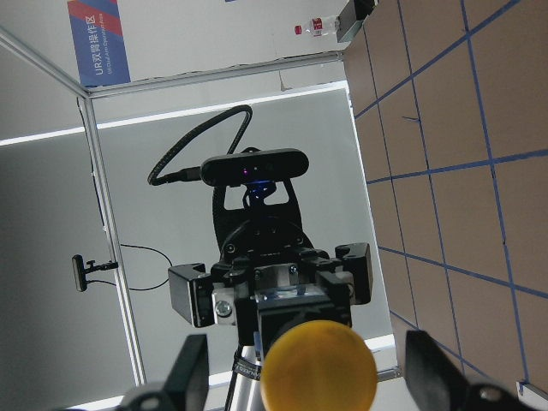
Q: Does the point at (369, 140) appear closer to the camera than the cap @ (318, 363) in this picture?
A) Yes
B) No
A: B
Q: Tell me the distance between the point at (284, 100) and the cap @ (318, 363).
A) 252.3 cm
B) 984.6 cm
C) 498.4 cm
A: A
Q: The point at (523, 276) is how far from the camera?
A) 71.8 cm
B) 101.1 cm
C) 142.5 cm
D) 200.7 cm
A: A
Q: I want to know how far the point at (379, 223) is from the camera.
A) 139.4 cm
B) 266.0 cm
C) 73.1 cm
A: A
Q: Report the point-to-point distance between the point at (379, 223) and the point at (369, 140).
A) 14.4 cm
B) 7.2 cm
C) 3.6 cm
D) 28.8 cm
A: D
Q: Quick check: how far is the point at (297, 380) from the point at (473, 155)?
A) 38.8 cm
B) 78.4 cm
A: B
